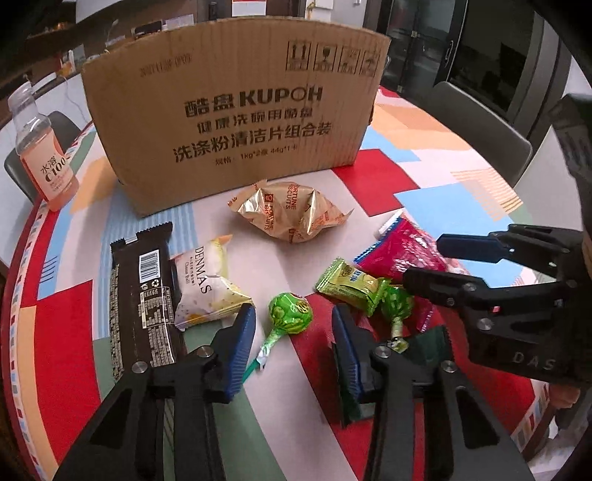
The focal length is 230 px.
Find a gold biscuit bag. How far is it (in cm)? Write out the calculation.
Pixel: (291, 211)
Endpoints: (271, 236), (304, 185)
Size in the image = sqrt((304 - 271)^2 + (236 - 185)^2) = 61 px
Actual size: about 4.4 cm
Distance from the camera = focal length * actual size / size in the image = 230 * 4.4 / 61 = 16.6 cm
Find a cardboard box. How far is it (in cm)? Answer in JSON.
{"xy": [236, 115], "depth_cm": 14.0}
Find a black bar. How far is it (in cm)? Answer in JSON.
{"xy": [143, 303], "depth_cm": 12.2}
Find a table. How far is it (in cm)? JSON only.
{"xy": [436, 178], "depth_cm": 25.3}
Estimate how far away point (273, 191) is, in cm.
15.2
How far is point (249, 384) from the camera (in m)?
0.12
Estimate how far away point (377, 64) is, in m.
0.13
